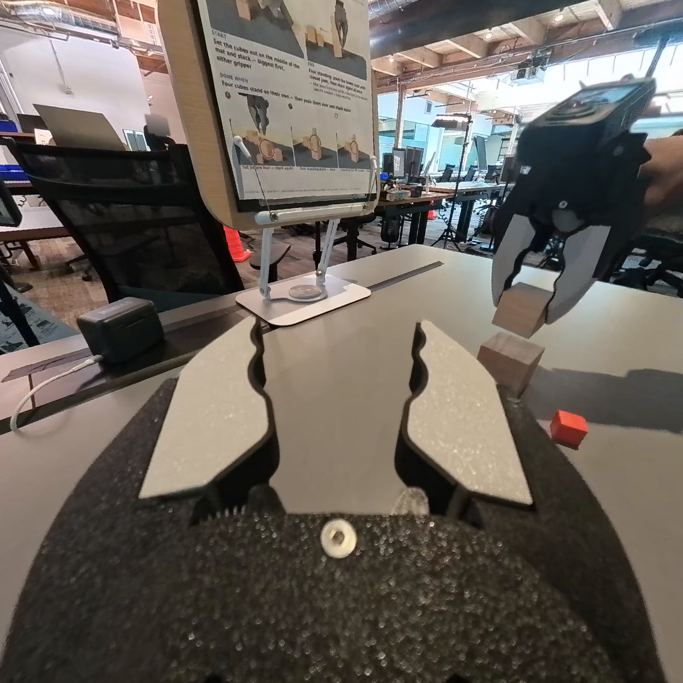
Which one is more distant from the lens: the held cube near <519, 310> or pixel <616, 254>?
The held cube near <519, 310>
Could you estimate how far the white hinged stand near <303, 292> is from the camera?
Approx. 539 mm
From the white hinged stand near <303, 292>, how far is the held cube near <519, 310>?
Approx. 361 mm
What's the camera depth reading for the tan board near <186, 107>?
Approx. 305 mm
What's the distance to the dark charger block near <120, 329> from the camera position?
Approx. 342 mm
